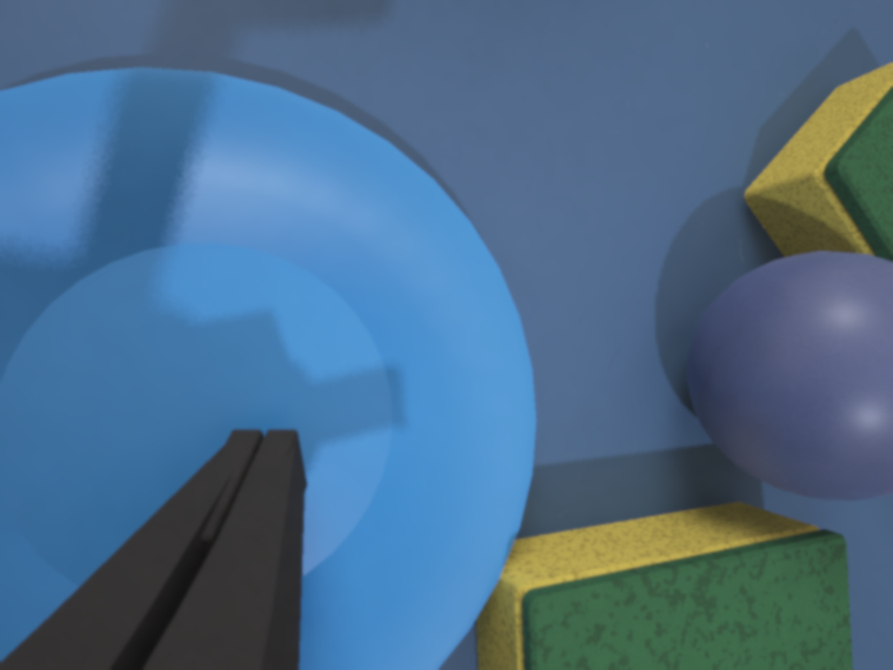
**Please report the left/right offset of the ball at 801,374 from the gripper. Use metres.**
0.121 to the right

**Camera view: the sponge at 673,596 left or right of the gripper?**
right

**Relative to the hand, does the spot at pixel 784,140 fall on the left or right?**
right

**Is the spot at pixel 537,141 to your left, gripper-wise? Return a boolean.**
false

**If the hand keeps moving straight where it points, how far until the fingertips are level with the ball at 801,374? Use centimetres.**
1.0

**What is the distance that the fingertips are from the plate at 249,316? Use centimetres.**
3.4

